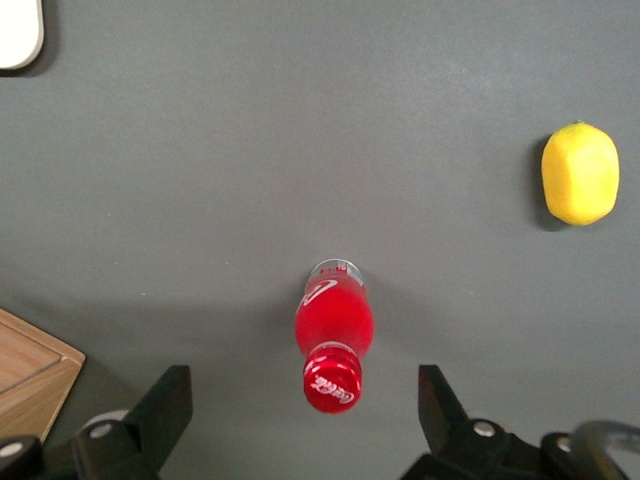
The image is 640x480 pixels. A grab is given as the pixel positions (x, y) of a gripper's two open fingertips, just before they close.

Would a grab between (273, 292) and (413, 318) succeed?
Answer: No

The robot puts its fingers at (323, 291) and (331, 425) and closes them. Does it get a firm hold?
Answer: Yes

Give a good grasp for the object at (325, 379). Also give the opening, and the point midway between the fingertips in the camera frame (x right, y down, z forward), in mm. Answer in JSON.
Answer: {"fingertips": [[286, 359], [380, 360]], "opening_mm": 50, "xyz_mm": [4, 63, 203]}

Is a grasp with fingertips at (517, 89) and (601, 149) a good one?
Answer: No

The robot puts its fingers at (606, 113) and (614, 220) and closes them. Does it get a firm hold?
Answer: No

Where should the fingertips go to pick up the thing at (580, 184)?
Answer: [[548, 124], [561, 230]]

